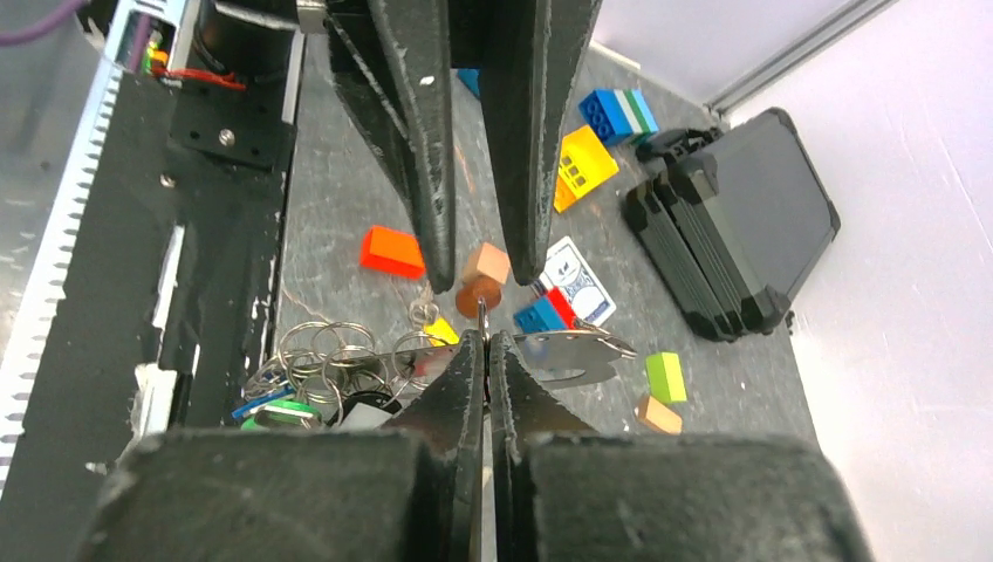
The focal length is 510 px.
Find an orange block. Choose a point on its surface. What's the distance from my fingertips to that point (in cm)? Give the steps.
Where the fingertips would meet: at (488, 339), depth ≈ 15.0 cm
Orange block: at (391, 251), depth ≈ 39.5 cm
Forward = object depth - fingertip depth = 39.5 - 15.0 = 24.5 cm
Right of the fingertips ≈ -7.8 cm
Down from the fingertips ≈ -4.1 cm
Total distance = √(forward² + right² + down²) = √(24.5² + (-7.8)² + (-4.1)²) = 26.0 cm
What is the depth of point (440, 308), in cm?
42.8
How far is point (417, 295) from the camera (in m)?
0.42
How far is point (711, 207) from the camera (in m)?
0.53
